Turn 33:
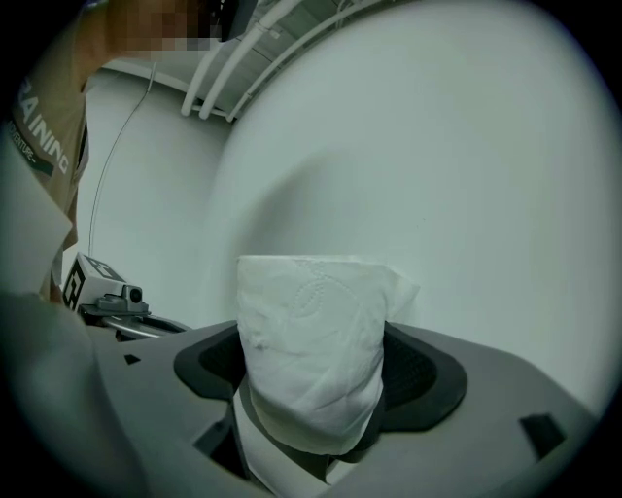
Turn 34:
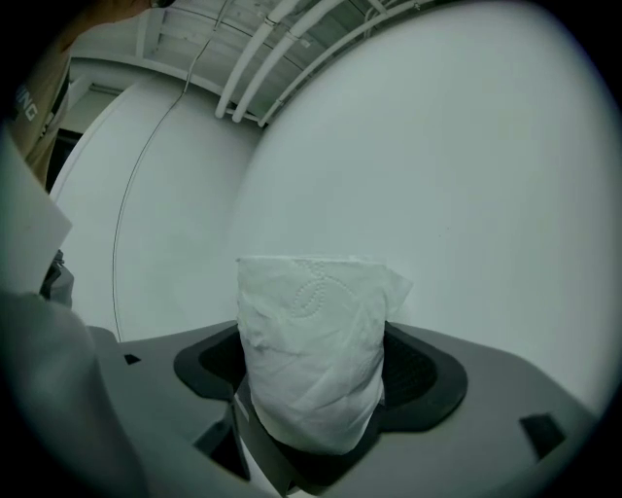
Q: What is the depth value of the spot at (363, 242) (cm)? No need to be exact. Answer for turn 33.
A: Approximately 16 cm.
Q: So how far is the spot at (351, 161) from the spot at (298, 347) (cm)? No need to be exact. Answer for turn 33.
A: Approximately 22 cm.
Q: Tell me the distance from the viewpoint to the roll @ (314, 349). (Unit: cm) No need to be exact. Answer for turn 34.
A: Approximately 6 cm.
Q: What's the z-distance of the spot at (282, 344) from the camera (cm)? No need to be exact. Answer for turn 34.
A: Approximately 6 cm.
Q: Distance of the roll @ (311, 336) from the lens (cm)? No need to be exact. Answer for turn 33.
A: Approximately 6 cm.
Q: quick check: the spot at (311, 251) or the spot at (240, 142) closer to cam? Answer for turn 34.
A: The spot at (311, 251).
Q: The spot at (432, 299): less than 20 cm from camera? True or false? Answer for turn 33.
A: True.
